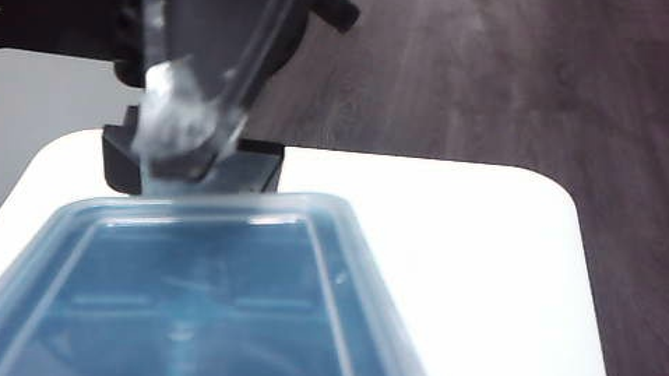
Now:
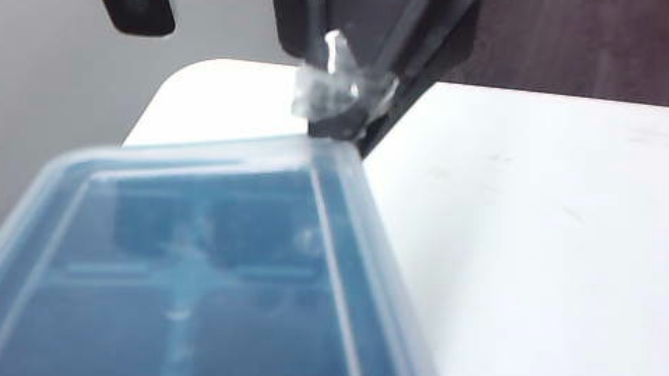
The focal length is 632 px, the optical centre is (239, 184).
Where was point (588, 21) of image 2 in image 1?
[439, 82]
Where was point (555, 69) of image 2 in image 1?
[413, 125]
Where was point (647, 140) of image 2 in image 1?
[470, 193]
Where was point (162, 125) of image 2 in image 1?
[36, 194]
